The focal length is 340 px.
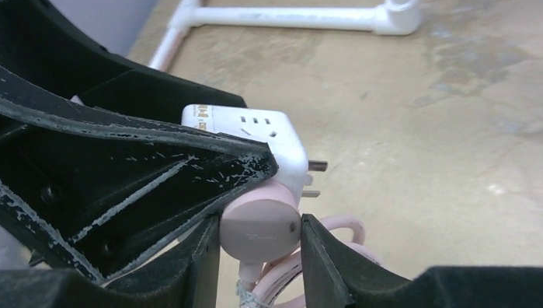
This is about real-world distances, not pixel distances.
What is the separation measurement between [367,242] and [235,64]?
31.7 cm

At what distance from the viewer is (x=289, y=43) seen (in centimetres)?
47.4

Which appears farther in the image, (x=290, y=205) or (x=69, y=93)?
(x=69, y=93)

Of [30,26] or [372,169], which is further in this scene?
[372,169]

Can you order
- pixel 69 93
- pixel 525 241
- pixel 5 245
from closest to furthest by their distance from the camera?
pixel 69 93, pixel 525 241, pixel 5 245

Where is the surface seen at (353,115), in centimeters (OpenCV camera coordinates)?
(9.2, -4.3, 38.6)

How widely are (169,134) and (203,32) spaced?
1.630 ft

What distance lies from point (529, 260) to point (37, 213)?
32.9 cm

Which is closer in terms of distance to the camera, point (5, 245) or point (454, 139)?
point (454, 139)

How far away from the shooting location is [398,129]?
356 mm

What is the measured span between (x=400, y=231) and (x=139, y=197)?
10.31 inches

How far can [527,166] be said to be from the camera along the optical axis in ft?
0.962

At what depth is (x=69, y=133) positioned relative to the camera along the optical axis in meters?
0.107

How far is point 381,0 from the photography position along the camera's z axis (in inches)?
17.19

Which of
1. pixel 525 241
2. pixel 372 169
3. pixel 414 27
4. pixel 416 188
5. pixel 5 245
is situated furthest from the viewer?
pixel 5 245

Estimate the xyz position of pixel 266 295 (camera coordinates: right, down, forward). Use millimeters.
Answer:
(-3, 66, 156)

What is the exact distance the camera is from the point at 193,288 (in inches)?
2.75

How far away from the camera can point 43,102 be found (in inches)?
3.80

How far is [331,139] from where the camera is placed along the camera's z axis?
0.385 meters

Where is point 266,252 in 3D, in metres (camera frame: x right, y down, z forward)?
(-0.002, 0.042, 0.144)

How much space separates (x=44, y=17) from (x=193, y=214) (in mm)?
113

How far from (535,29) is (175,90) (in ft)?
1.192

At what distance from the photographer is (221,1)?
58.1 centimetres
